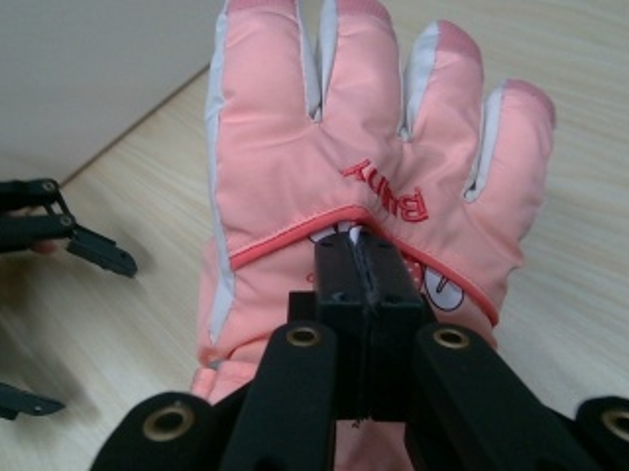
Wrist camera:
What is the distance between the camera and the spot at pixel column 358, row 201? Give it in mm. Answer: 104 mm
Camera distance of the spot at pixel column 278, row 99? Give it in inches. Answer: 4.4 in
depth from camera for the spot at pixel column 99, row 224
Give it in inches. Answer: 11.7 in
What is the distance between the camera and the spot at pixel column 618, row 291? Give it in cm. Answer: 21.1 cm
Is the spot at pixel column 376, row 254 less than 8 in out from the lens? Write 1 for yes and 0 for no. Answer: 1
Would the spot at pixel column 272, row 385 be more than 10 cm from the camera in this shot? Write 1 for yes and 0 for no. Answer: 0
